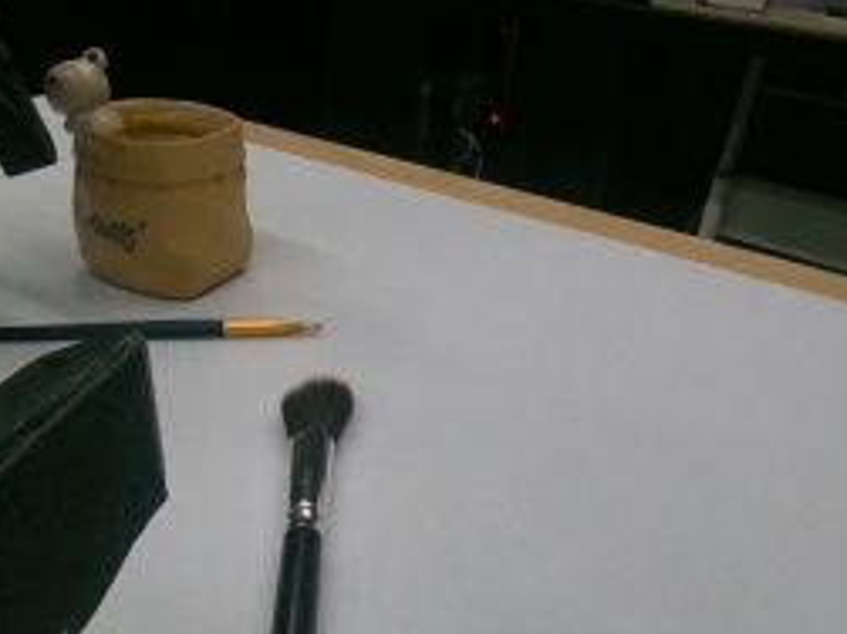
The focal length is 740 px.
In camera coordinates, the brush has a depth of 264 millimeters.
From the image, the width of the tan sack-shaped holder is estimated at 76 millimeters.
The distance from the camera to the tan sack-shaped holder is 325 millimeters.
